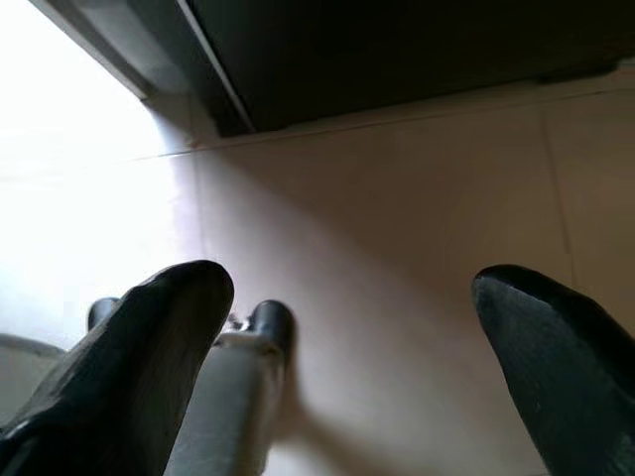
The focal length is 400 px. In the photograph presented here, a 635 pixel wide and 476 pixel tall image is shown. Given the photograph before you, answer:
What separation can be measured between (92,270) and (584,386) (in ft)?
2.482

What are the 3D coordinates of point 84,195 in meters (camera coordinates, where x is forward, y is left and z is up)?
(0.697, 0.409, 0.072)

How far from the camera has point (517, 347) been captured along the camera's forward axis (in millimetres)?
84

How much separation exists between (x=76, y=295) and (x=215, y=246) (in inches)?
9.98

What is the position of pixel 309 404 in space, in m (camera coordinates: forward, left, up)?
(0.651, 0.015, -0.272)

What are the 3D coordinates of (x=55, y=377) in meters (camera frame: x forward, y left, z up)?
(0.059, 0.039, -0.021)

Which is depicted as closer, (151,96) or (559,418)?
(559,418)

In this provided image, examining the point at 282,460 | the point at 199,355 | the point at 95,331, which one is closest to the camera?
the point at 95,331

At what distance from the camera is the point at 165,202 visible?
690 mm

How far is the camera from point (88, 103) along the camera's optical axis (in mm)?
711

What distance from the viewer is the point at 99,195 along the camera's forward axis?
0.696m

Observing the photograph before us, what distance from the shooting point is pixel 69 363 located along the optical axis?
6.0 cm

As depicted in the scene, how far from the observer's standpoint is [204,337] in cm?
9.1

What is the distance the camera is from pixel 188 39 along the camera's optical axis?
0.423 meters

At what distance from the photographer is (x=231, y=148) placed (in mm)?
693

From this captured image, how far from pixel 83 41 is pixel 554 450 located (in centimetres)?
66.4

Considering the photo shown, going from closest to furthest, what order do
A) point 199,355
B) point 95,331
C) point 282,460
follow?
point 95,331 → point 199,355 → point 282,460

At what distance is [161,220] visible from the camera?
2.255 ft

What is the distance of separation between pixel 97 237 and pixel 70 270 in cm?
7.2

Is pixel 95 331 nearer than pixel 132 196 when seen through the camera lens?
Yes

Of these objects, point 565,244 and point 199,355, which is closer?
point 199,355

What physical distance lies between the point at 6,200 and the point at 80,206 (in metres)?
0.137
